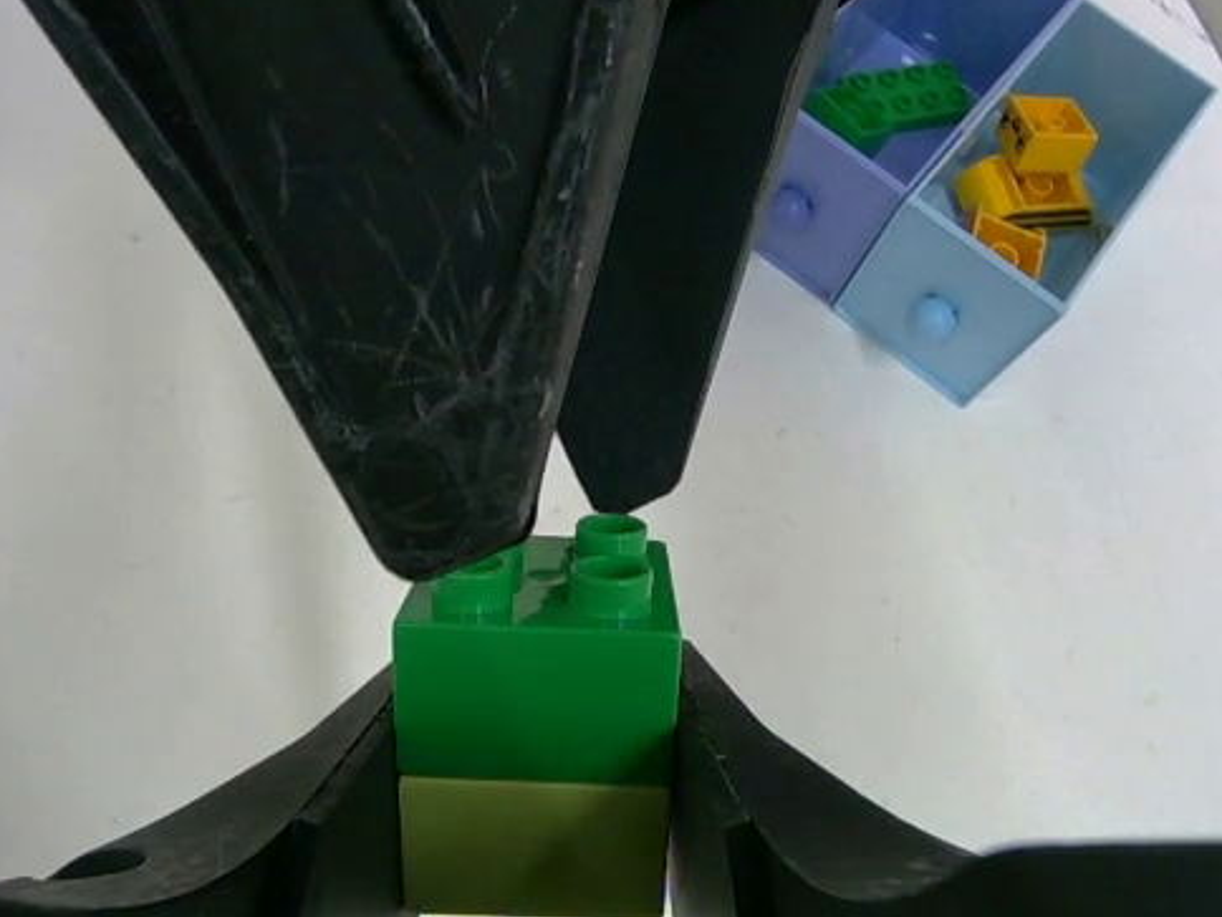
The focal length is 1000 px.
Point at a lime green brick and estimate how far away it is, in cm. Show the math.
Pixel: (491, 847)
Edge pixels: (402, 844), (665, 854)
Span in pixels = √((665 - 402)² + (854 - 844)²) = 263 px
Real span ≈ 3.1 cm
Depth = focal length × real span / span in pixels = 1000 × 3.1 / 263 = 11.8 cm
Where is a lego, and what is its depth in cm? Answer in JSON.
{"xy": [1046, 135], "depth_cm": 43.5}
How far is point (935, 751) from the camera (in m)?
0.38
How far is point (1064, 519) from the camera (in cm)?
42.5
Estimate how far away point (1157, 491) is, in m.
0.44
